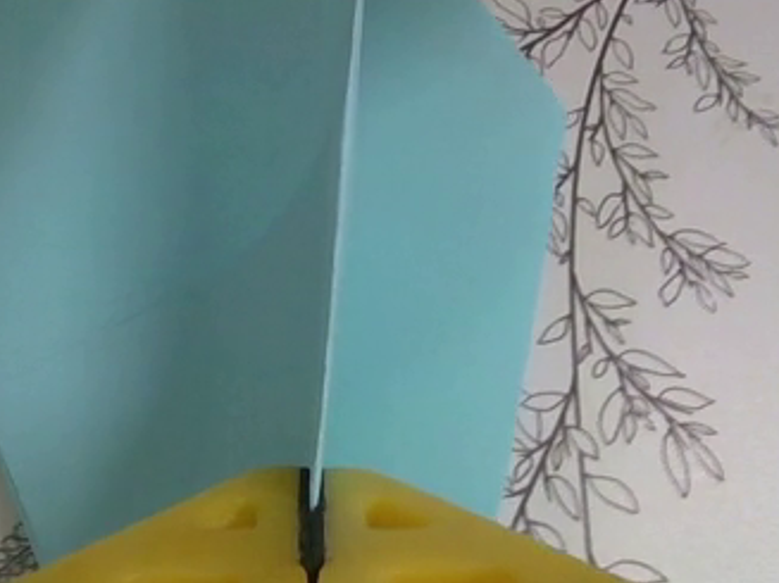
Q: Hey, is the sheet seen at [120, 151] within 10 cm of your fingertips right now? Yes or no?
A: yes
